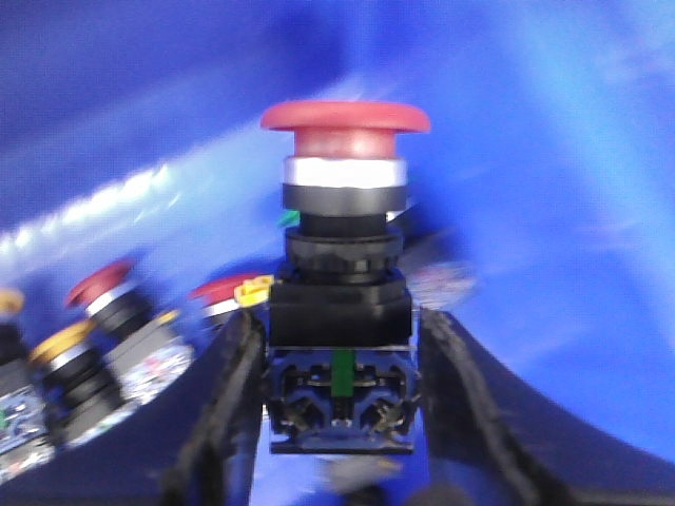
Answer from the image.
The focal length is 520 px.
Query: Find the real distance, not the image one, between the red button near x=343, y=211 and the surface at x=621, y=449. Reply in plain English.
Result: Approximately 62 millimetres.
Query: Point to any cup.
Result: I'd need a view that shows the cup, and this one doesn't.
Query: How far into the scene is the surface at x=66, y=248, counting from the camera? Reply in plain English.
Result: It's roughly 315 millimetres from the lens.
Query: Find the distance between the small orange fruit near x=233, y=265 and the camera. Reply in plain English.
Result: I can't see the small orange fruit here.
